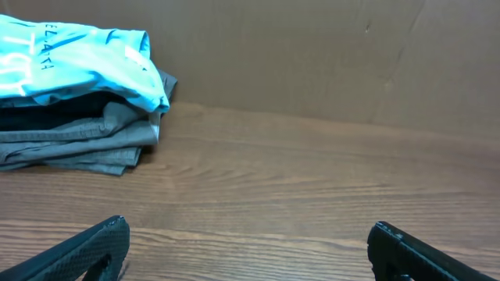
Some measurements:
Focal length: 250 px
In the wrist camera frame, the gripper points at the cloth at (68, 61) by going up.
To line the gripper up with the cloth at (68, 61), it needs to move 242 millimetres to the left.
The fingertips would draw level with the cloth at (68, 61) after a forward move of 274 millimetres.
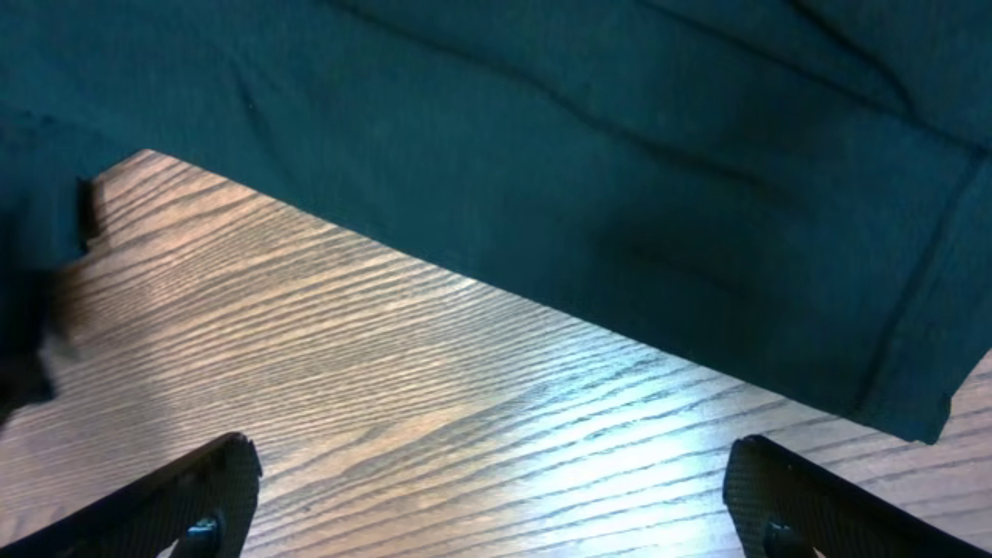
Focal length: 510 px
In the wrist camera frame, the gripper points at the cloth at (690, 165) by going up.
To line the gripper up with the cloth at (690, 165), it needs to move 66 millimetres to the right.
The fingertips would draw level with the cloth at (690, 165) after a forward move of 96 millimetres.
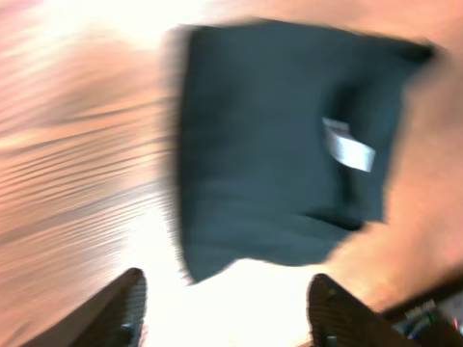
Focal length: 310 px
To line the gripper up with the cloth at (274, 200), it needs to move 38 millimetres to the right.
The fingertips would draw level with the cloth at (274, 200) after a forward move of 158 millimetres.
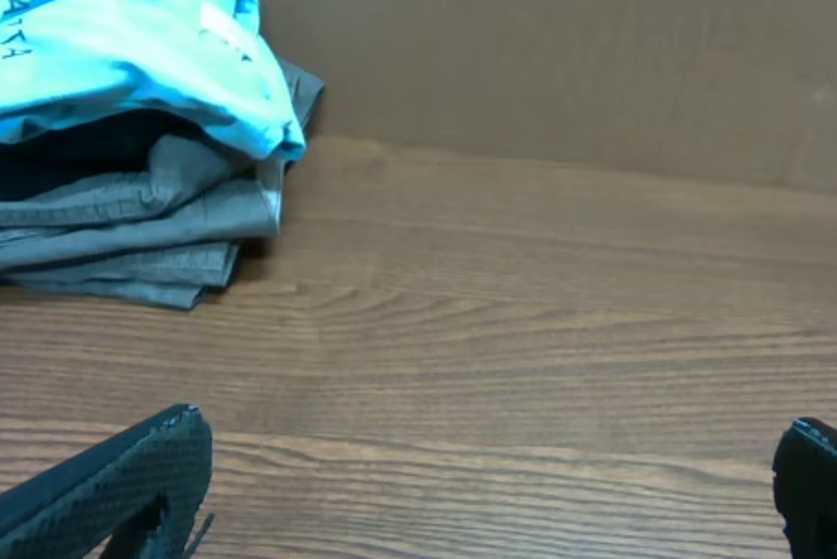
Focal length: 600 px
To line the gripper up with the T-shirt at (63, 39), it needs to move 244 millimetres to the left.
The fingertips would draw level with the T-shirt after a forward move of 273 millimetres.
